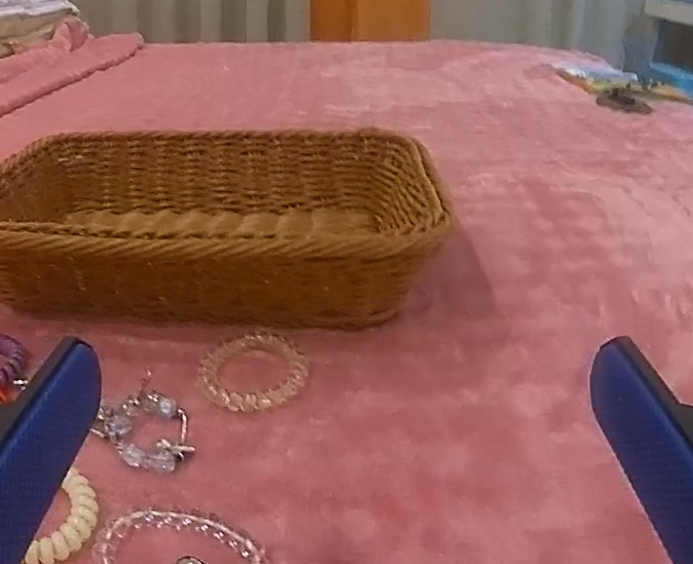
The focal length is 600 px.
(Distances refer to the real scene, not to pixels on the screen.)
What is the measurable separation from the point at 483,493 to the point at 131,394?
157 mm

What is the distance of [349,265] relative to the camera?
275 mm

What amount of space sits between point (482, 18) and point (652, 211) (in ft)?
5.801

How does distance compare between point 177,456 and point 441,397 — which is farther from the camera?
point 441,397

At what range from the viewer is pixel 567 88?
92.4 centimetres

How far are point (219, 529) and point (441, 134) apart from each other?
1.733 ft

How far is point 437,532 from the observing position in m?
0.198

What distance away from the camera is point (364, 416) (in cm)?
25.5

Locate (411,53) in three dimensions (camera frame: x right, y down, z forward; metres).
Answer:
(0.144, -0.500, 1.248)

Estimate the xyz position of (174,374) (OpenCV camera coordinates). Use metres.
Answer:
(-0.081, 0.045, 0.275)

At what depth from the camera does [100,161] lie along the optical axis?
0.428 meters

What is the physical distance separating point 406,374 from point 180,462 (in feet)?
0.368

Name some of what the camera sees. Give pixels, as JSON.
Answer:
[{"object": "clear bead bracelet", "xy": [180, 563]}, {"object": "brown wicker basket", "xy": [200, 222]}, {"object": "pink bead bracelet", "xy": [255, 373]}]

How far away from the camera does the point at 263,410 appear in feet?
0.845

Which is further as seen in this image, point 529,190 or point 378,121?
point 378,121

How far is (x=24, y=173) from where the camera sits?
0.372 meters

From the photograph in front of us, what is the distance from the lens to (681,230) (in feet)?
1.361

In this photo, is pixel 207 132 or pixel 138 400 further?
pixel 207 132
